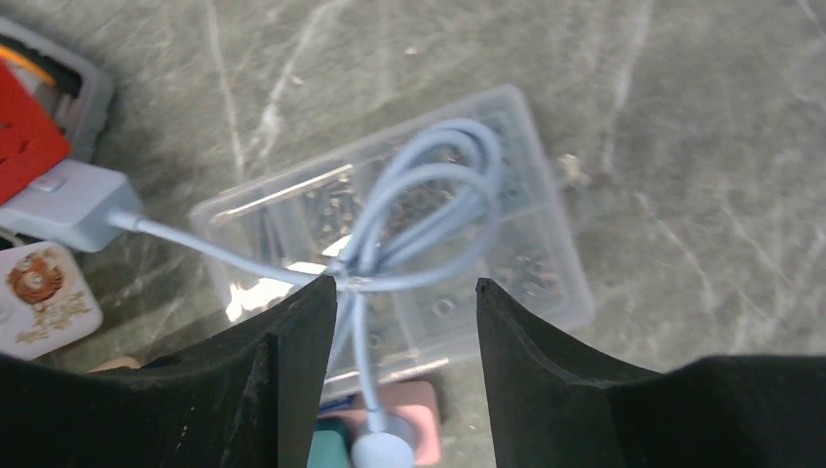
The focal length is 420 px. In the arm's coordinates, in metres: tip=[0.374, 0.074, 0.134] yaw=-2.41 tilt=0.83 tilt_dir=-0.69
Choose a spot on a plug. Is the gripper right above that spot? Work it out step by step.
Plug: pixel (58, 210)
Going straight down, the gripper lands at: (425, 266)
Gap right in the image ≈ -0.203 m
Gap up in the image ≈ 0.026 m
Image right, in the arm's axes = (cos(yaw), sin(yaw)) = (cos(-2.41), sin(-2.41)) = (-0.744, -0.668)
Image up, in the arm's axes = (-sin(yaw), cos(yaw)) = (0.668, -0.744)
Move = gap right * image right + gap up * image up = -0.203 * (-0.744, -0.668) + 0.026 * (0.668, -0.744) = (0.168, 0.116) m
Target = tip + move = (0.374, 0.074) + (0.168, 0.116) = (0.542, 0.190) m
Distance to move = sqrt(0.168^2 + 0.116^2) = 0.204 m
Lined up (within 0.02 m)? 0.204 >= 0.02, so no
